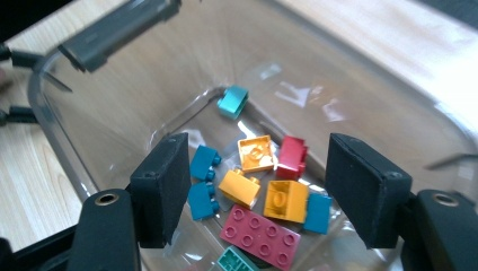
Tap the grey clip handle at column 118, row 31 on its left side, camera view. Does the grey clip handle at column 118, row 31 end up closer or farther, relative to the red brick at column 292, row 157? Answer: closer
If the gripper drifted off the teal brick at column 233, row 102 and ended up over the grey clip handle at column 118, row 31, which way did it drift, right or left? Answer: left
